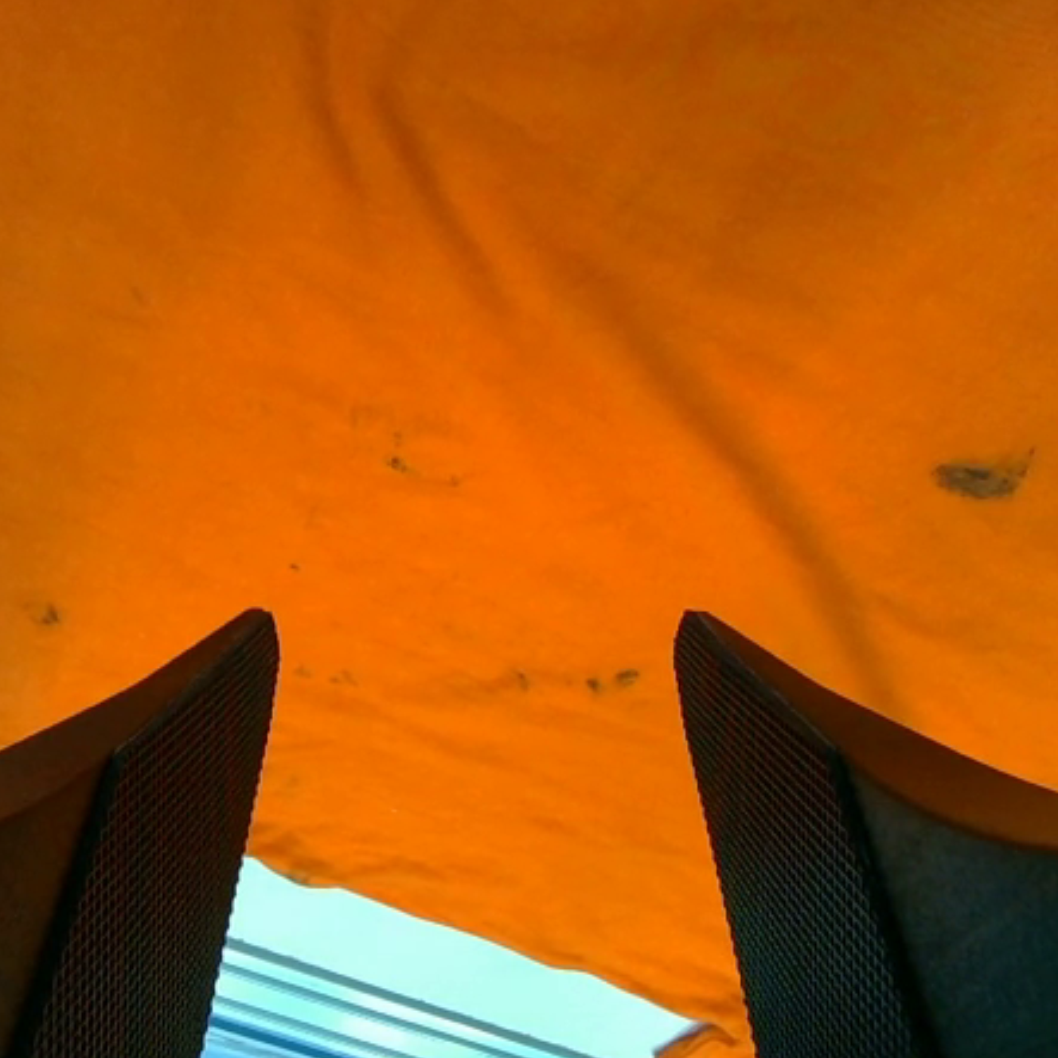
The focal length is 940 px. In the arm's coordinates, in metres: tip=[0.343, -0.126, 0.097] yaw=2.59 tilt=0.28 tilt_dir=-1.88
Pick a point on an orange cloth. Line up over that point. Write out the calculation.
Orange cloth: pixel (478, 311)
Where the gripper would land: (500, 392)
Offset right in the picture ≈ -0.005 m
Offset up in the picture ≈ 0.019 m
Picture right, in the arm's axes = (cos(yaw), sin(yaw)) = (cos(2.59), sin(2.59)) = (-0.852, 0.524)
Picture up, in the arm's axes = (-sin(yaw), cos(yaw)) = (-0.524, -0.852)
Move = offset right × picture right + offset up × picture up = -0.005 × (-0.852, 0.524) + 0.019 × (-0.524, -0.852) = (-0.006, -0.019) m
Goal = tip + move = (0.343, -0.126) + (-0.006, -0.019) = (0.337, -0.145) m
Length of the move = √((-0.006)² + (-0.019)²) = 0.01992 m
Lined up before the move (within 0.02 m)? 0.01992 < 0.02, so yes
